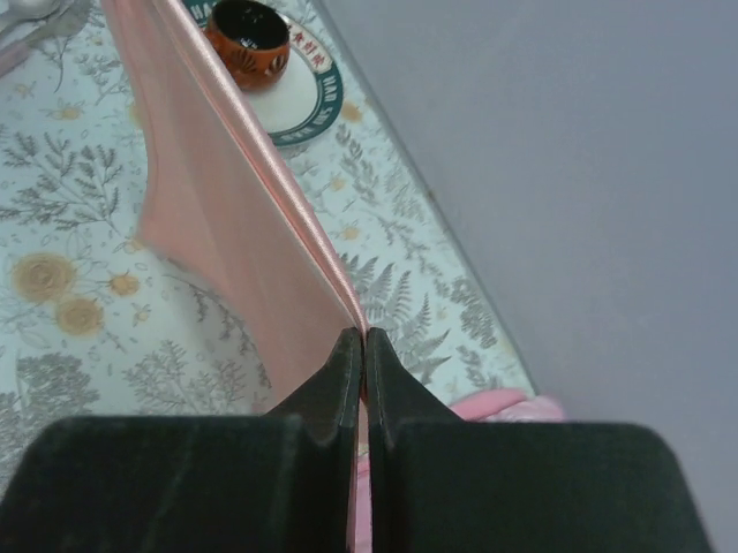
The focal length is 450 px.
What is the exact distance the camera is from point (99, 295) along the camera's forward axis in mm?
348

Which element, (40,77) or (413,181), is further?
(413,181)

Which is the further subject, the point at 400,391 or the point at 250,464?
the point at 400,391

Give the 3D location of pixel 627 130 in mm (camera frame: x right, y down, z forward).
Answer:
(188, -110, 327)

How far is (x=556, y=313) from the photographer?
43.5cm

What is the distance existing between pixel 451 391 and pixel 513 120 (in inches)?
10.13

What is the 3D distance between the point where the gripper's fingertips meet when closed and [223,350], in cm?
25.1

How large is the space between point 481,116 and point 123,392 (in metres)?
0.390

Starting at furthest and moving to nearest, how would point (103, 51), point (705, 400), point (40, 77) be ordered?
point (103, 51) → point (40, 77) → point (705, 400)

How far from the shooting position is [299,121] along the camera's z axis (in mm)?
478

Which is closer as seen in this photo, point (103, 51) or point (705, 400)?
point (705, 400)

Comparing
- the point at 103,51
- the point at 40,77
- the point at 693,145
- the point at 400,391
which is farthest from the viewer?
the point at 103,51

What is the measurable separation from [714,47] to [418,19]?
0.281m

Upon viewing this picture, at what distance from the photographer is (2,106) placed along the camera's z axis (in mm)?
376

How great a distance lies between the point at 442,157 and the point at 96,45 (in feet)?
1.185

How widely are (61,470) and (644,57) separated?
37.9cm

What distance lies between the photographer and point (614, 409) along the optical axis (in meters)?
0.414

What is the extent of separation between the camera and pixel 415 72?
0.489 m

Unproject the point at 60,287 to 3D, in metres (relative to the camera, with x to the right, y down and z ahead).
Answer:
(-0.234, 0.005, 0.340)

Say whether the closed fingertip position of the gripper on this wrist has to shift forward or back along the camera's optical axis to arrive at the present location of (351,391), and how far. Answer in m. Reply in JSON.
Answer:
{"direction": "back", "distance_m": 0.058}

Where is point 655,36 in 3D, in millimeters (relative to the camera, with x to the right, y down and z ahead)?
(187, -161, 293)

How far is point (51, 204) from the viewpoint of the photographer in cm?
36.0

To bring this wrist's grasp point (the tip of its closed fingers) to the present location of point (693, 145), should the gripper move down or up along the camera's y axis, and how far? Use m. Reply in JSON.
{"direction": "up", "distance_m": 0.109}

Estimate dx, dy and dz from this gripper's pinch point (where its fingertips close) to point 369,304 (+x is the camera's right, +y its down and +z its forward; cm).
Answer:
(0.1, 0.3, 28.8)

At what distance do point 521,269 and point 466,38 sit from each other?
226 millimetres

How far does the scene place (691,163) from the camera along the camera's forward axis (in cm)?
29.9

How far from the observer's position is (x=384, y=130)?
0.535 meters
